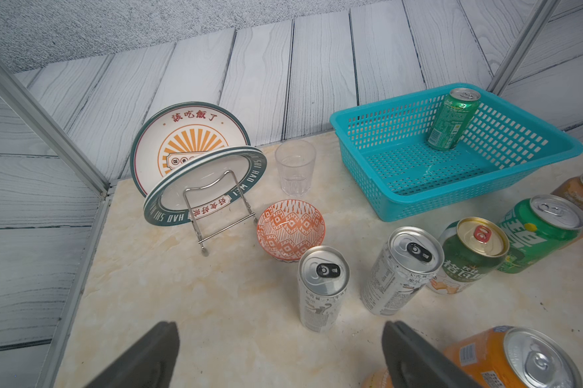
With the gripper as reference, the white can near x=409, y=260 sits to the right.
With the gripper as reference, the patterned orange bowl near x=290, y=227 sits to the right.
With the gripper as reference, the orange can near x=509, y=357 sits to the right.
In tool coordinates, the vertical delta from the gripper's pointing axis to the orange can near x=509, y=357 is 11.8 centimetres down.
